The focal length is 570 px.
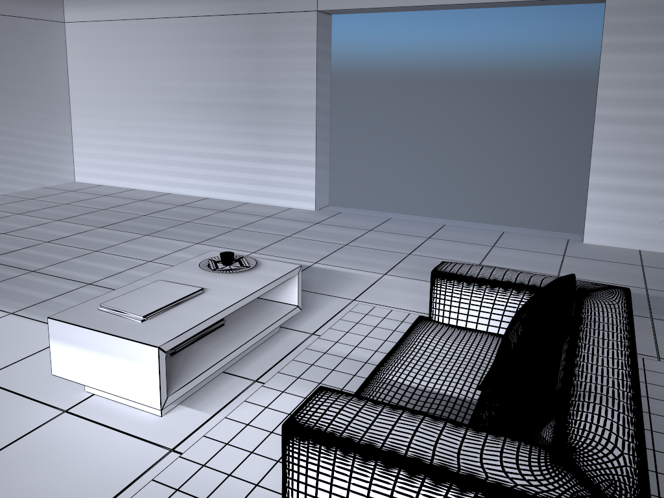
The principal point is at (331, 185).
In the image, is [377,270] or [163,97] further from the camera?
[163,97]

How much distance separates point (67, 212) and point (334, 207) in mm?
2996

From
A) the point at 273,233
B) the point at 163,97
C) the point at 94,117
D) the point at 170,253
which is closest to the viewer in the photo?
the point at 170,253

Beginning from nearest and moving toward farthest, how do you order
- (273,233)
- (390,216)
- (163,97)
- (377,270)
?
(377,270) → (273,233) → (390,216) → (163,97)

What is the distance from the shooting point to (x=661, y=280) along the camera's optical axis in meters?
4.37

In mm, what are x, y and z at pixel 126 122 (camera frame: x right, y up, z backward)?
(-2755, 837, -7648)

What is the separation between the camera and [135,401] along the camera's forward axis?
2408 millimetres

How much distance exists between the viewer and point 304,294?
3.98 metres

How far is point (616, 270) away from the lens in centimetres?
460

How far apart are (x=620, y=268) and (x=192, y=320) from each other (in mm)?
3630

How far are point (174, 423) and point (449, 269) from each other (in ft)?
4.73

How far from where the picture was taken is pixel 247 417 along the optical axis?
250cm

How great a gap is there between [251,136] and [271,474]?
5015 mm

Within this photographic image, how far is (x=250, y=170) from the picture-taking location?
6.90 metres

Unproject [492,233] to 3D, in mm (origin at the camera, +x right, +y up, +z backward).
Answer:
(1594, -480, -5675)

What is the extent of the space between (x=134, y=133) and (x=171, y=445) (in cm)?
593

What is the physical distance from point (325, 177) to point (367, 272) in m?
2.45

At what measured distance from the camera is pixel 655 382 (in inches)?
112

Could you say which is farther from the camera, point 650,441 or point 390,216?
point 390,216

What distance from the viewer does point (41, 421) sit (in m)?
2.45

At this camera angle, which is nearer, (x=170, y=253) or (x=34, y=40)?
(x=170, y=253)

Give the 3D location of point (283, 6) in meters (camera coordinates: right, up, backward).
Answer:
(-0.55, 2.00, -6.37)

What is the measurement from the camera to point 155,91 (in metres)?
7.35
